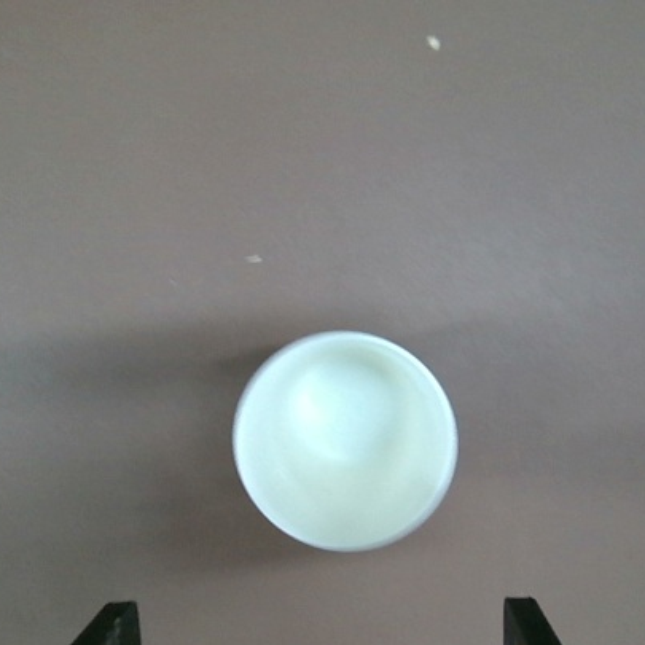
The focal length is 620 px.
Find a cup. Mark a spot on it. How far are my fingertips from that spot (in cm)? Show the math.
Where the fingertips would meet: at (321, 609), depth ≈ 16.4 cm
Cup: at (344, 441), depth ≈ 26.9 cm
Forward = object depth - fingertip depth = 26.9 - 16.4 = 10.5 cm
Right of the fingertips ≈ 0.3 cm
Down from the fingertips ≈ -3.5 cm
Distance = √(forward² + right² + down²) = √(10.5² + 0.3² + (-3.5)²) = 11.1 cm
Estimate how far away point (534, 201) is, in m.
0.283
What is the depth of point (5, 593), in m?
0.298
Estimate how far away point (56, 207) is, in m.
0.281
